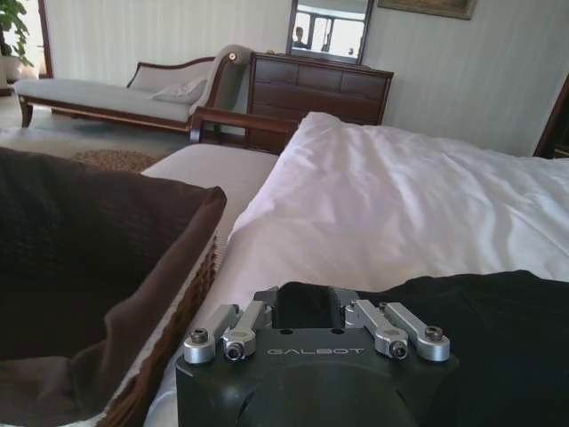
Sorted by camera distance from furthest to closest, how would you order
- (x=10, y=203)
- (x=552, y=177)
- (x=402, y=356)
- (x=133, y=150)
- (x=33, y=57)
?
(x=33, y=57) > (x=133, y=150) > (x=552, y=177) > (x=10, y=203) > (x=402, y=356)

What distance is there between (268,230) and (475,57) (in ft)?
10.959

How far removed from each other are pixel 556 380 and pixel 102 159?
2.641 meters

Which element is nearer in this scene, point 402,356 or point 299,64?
point 402,356

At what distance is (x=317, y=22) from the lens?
2.948 m

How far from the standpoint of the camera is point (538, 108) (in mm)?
3057

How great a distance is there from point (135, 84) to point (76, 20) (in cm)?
75.1

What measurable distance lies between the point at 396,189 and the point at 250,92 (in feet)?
7.797

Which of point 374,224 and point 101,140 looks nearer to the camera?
point 374,224

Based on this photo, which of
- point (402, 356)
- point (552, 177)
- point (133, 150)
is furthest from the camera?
point (133, 150)

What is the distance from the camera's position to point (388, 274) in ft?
1.294

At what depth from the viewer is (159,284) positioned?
0.880ft

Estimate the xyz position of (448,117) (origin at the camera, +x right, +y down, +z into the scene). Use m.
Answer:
(1.476, -0.911, 3.161)

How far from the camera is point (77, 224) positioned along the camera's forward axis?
463 mm

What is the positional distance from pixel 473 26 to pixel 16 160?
3.434 meters

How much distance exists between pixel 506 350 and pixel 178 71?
3.289 meters

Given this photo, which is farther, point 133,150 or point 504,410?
point 133,150

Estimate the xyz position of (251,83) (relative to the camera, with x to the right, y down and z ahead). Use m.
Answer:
(-0.276, -1.076, 2.785)

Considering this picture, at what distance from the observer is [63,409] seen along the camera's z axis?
0.175 meters

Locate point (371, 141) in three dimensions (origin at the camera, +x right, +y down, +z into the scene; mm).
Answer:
(276, -247, 1134)

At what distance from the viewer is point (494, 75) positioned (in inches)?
117.83

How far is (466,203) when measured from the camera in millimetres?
667

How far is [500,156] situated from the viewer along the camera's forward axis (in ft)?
4.361
